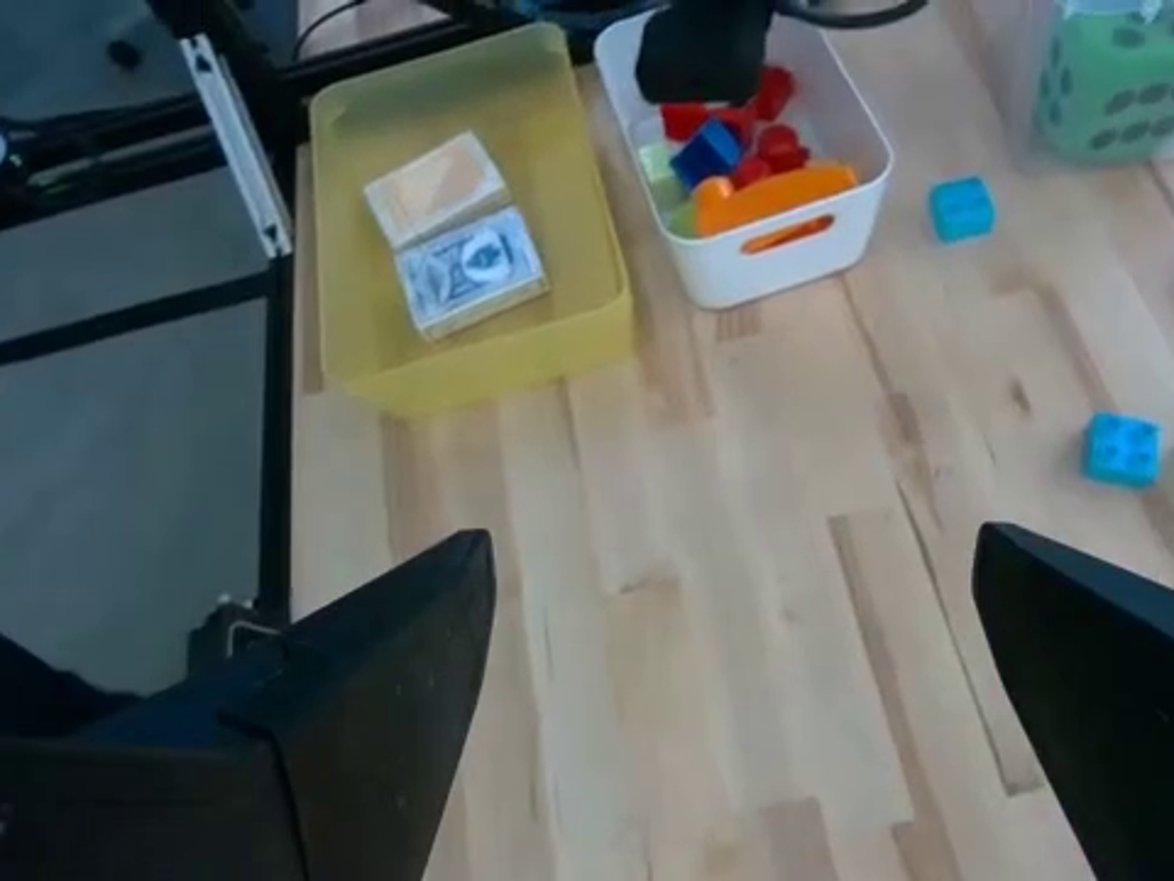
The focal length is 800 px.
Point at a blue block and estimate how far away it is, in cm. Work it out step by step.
Pixel: (1118, 436)
Edge pixels: (1119, 482), (1126, 416)
Size in pixels = √((1126 - 1119)² + (482 - 416)²) = 66 px
Actual size ≈ 3.6 cm
Distance from the camera = focal length × actual size / size in pixels = 800 × 3.6 / 66 = 43.6 cm
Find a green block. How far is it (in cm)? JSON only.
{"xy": [1131, 72], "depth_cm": 44.5}
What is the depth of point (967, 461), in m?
0.448
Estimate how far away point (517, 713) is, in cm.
42.6
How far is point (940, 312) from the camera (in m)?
0.490
